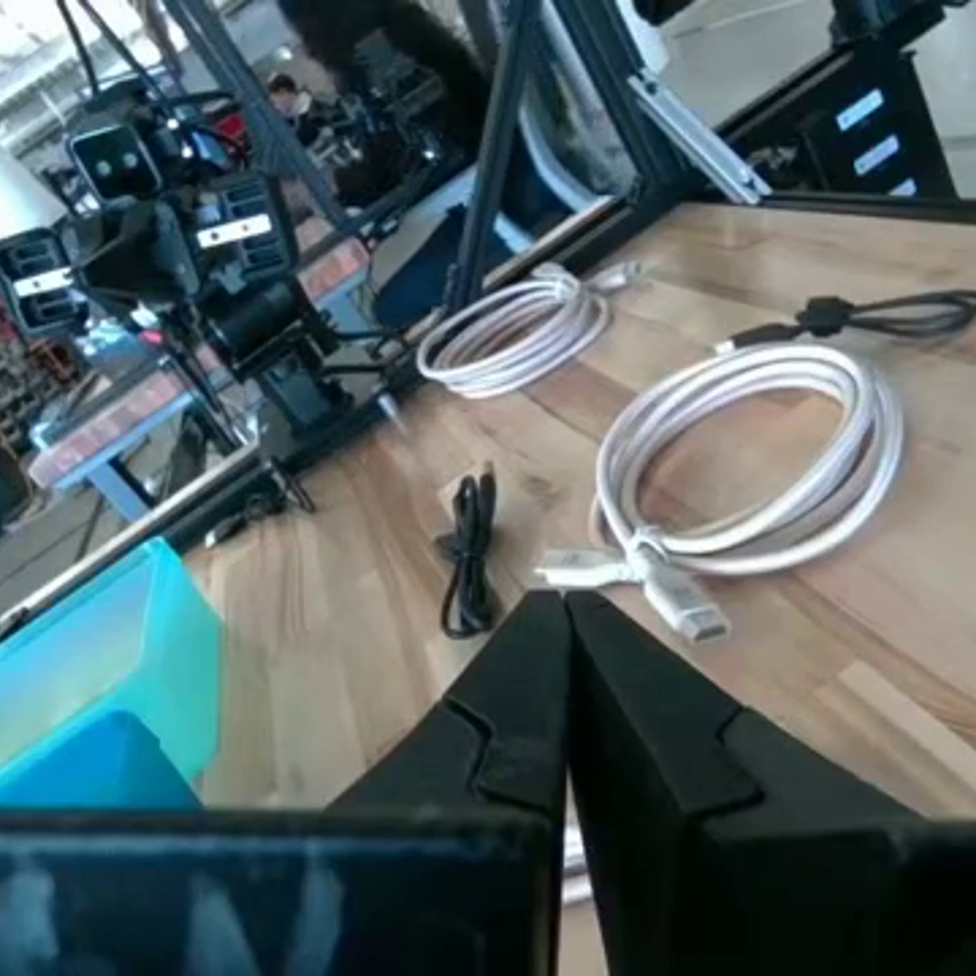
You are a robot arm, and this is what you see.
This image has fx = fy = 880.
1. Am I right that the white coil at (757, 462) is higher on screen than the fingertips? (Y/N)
Y.
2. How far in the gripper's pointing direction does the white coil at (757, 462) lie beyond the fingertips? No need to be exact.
Around 286 millimeters.
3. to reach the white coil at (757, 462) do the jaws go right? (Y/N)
Y.
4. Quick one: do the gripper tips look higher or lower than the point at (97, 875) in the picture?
Higher.
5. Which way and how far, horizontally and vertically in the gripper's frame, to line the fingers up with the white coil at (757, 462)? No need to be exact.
110 millimeters right, 67 millimeters down.
